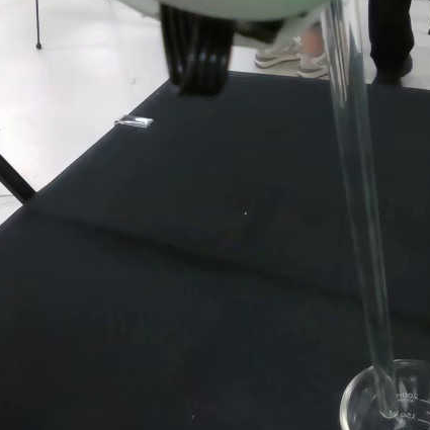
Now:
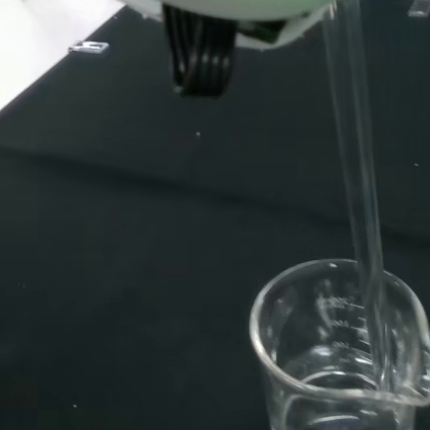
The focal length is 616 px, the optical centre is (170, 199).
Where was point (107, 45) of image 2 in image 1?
[151, 120]
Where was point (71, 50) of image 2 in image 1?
[117, 123]
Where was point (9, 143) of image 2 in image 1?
[65, 212]
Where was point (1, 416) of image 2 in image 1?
out of view
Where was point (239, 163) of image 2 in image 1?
[287, 245]
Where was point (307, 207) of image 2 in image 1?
[355, 293]
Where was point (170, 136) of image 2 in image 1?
[219, 214]
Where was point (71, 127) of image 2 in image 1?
[123, 200]
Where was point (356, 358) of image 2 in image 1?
out of view
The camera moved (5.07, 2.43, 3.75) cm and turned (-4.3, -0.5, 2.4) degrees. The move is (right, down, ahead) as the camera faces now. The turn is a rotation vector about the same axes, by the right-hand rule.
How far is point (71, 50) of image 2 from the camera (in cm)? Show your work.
Match in image 1: (117, 123)
Lens distortion: small
Without the rotation = (117, 123) rotated by (4.3, 0.5, -2.4) degrees = (118, 78)
Shift in x = 118 - 71 = 47 px
Pixels from centre = 118 - 170 = -52 px
Depth = (focal length × move right - pixels from centre × move ahead) / shift = (616 × 5.07 - (-52) × 3.75) / 47 = (3123.12 - (-195)) / 47 = 3318.12 / 47 = 70.6 cm
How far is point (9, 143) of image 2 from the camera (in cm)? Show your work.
Match in image 1: (65, 212)
Lens distortion: small
Without the rotation = (65, 212) rotated by (4.3, 0.5, -2.4) degrees = (70, 170)
Shift in x = 70 - 9 = 61 px
Pixels from centre = 70 - 170 = -100 px
Depth = (focal length × move right - pixels from centre × move ahead) / shift = (616 × 5.07 - (-100) × 3.75) / 61 = (3123.12 - (-375)) / 61 = 3498.12 / 61 = 57.3 cm
